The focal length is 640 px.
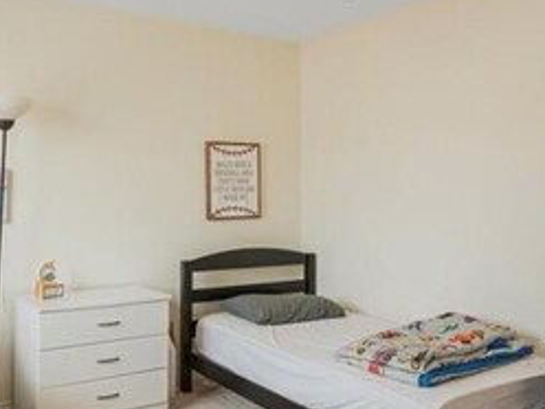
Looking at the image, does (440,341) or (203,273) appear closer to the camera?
(440,341)

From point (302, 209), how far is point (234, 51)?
4.13 ft

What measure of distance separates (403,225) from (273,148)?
1.20 metres

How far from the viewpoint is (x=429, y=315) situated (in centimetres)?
373

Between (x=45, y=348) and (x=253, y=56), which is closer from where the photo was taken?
(x=45, y=348)

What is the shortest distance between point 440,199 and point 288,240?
1382mm

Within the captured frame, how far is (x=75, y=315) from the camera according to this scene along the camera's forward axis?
3.30 metres

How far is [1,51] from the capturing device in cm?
352

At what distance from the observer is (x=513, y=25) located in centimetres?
326

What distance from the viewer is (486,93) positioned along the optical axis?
3.40 meters

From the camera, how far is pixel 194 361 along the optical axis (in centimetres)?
396

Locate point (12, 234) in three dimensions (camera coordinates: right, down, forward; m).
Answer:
(-1.49, 0.17, 3.58)

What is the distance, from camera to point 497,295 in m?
3.36

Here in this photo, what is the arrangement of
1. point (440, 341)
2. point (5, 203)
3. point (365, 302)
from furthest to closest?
point (365, 302) → point (5, 203) → point (440, 341)

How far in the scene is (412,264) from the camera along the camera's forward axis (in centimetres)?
387

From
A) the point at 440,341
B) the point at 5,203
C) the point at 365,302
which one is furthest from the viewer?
the point at 365,302

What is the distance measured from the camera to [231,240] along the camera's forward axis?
14.5 feet

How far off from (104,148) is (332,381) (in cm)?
202

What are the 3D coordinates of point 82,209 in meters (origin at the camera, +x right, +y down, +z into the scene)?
(-1.15, 0.03, 3.80)

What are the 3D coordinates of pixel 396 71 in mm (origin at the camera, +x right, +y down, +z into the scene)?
(762, -823, 3948)

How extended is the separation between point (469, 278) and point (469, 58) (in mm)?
1201

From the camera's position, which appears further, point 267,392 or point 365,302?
point 365,302

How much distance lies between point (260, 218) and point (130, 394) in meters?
1.60
